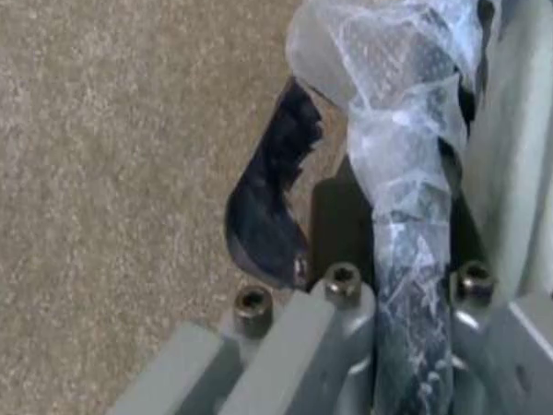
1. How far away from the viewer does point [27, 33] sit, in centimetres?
About 33.5 centimeters
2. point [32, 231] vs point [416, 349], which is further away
Point [32, 231]
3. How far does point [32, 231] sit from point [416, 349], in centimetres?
About 29.2 centimeters
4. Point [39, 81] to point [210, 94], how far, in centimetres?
About 11.6 centimeters
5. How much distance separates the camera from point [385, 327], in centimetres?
About 9.6 centimeters
